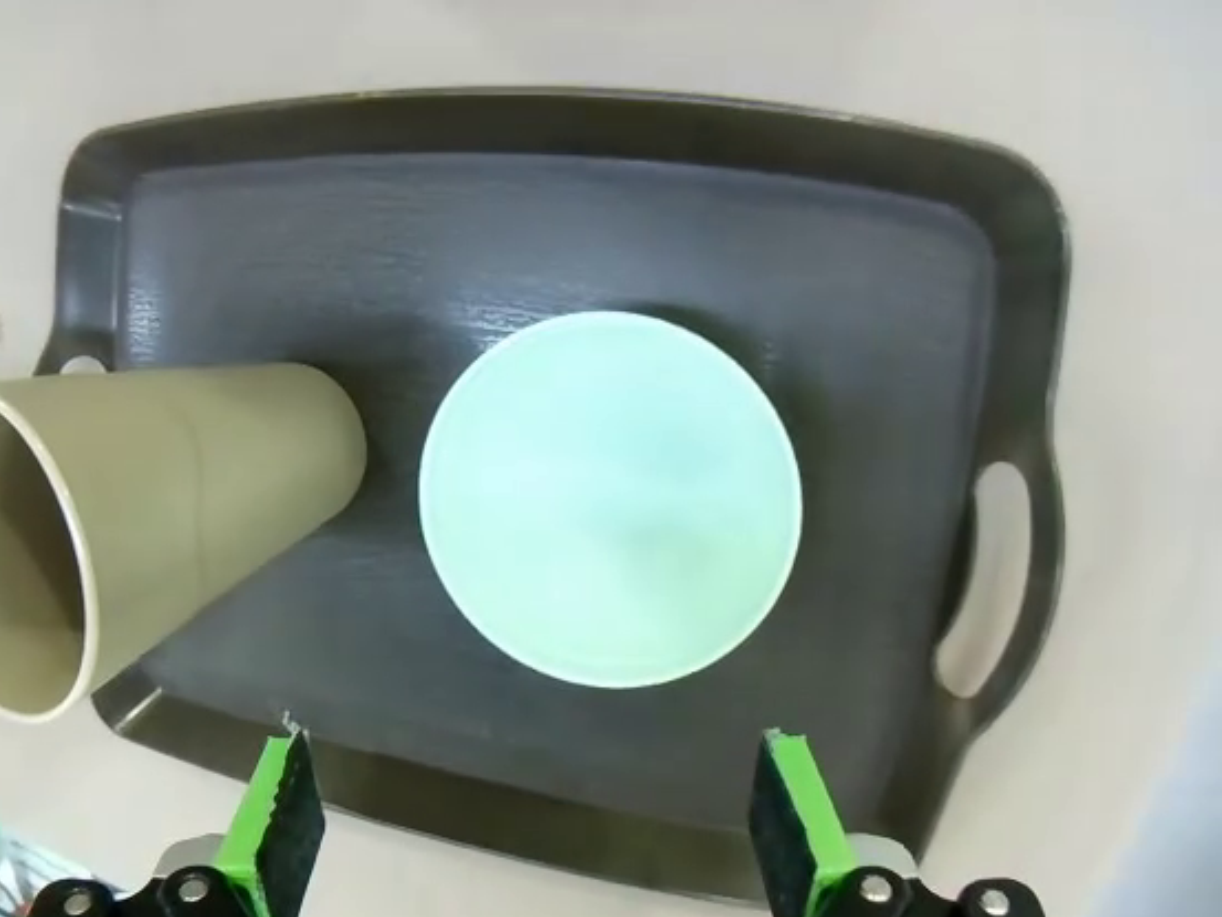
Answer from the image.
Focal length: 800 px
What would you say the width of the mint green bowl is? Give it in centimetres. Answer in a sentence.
Side to side, the width of the mint green bowl is about 11.4 cm.
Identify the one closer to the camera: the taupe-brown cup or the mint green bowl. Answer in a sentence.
Of the taupe-brown cup and the mint green bowl, the camera is closer to the taupe-brown cup.
